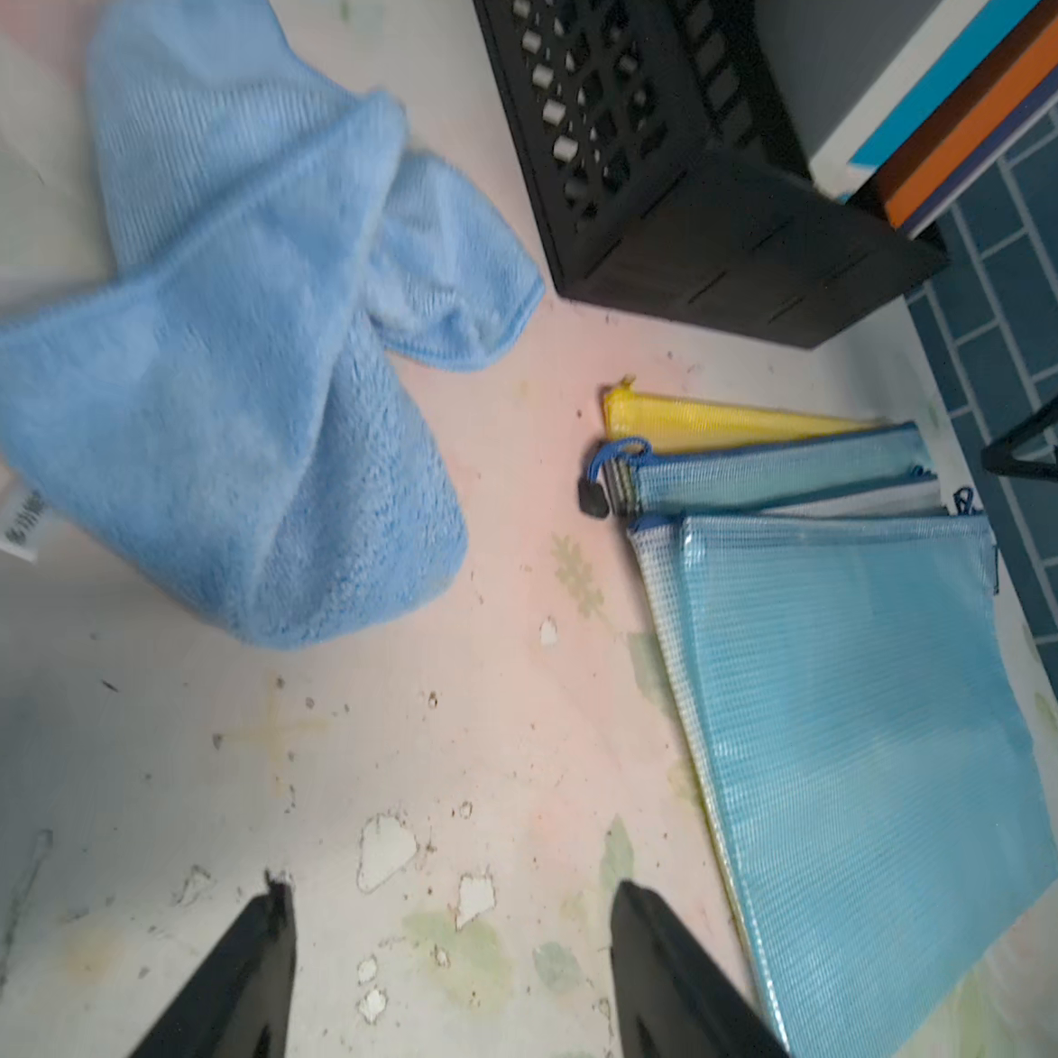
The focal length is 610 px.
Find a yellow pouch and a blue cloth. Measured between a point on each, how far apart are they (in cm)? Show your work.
Yellow pouch: pixel (684, 424), depth ≈ 31.5 cm
Blue cloth: pixel (197, 401), depth ≈ 16.8 cm
Difference in the image plane ≈ 19.2 cm
Depth difference = 31.5 - 16.8 = 14.7 cm
Straight-line distance = √(difference in the image plane² + depth difference²) = √(19.2² + 14.7²) = 24.2 cm
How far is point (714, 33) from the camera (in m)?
0.32
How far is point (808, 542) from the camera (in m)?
0.35
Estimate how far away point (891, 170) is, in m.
0.31
